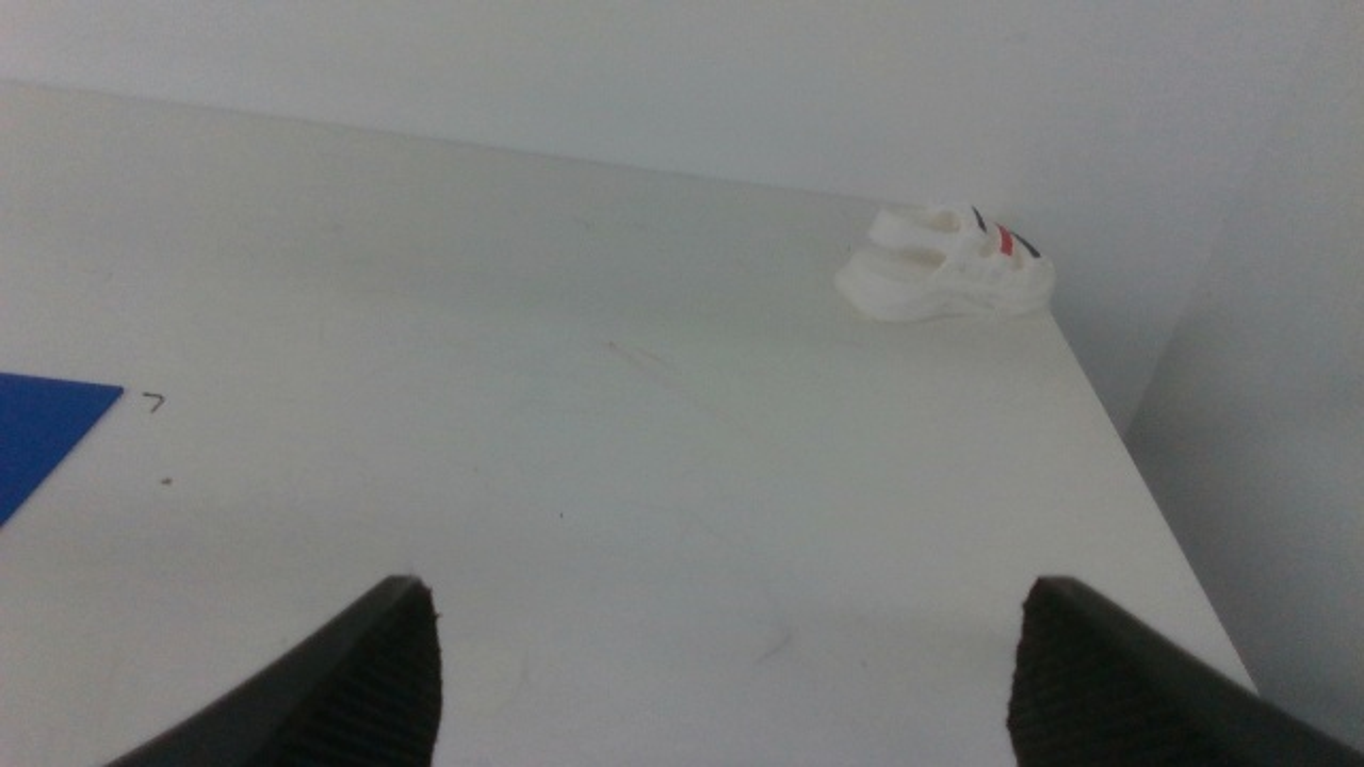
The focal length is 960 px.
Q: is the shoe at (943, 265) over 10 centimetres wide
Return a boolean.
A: false
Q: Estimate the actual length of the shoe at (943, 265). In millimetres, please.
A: I'd guess 111 millimetres.
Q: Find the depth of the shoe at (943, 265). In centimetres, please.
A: It's 49.2 centimetres away.
